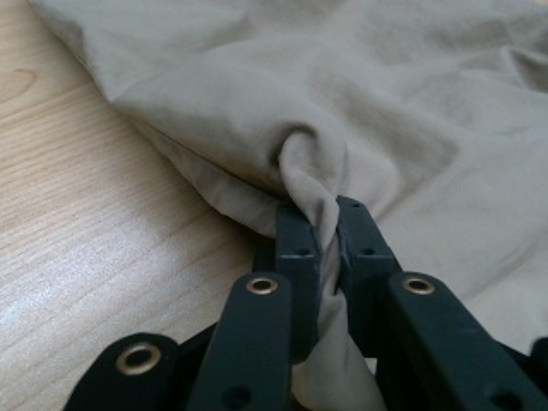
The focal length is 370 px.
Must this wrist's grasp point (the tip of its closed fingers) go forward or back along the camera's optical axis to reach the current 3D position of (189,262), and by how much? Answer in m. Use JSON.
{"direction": "forward", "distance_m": 0.025}

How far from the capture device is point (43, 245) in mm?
129

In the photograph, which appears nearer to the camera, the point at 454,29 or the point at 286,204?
the point at 286,204

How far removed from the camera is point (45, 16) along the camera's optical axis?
0.538 ft

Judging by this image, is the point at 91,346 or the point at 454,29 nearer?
the point at 91,346

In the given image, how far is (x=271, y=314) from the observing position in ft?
0.21

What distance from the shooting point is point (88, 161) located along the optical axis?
0.15 meters

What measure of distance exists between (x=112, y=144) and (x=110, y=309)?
6.8 cm

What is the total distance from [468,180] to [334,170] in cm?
8.1

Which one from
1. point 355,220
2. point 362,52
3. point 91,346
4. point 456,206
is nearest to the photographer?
point 355,220

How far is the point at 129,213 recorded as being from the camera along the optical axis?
0.14 metres

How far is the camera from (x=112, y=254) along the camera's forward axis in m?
0.13

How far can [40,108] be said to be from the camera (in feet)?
0.51

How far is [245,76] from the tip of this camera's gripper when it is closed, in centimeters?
5.5

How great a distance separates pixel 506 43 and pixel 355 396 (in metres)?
0.21

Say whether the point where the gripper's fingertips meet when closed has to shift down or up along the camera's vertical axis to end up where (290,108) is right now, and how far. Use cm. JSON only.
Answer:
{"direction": "up", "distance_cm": 3.6}

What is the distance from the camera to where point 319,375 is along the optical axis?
0.265 ft

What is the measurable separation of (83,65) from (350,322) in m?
0.16

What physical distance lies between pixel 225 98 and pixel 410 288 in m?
0.08

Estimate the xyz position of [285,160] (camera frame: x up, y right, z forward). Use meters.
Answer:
(0.012, 0.003, 0.100)

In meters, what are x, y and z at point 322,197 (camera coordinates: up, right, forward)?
(0.002, 0.013, 0.097)

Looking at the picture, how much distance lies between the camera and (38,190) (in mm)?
138

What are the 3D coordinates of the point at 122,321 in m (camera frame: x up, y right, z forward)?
(-0.038, -0.050, 0.124)

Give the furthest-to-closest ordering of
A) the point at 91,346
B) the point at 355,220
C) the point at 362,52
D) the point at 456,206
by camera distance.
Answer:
1. the point at 362,52
2. the point at 456,206
3. the point at 91,346
4. the point at 355,220

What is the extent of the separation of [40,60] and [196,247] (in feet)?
0.37

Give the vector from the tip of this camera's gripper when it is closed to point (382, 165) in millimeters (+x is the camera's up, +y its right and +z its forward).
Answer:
(25, 35, 45)

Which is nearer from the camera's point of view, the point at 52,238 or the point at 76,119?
the point at 52,238
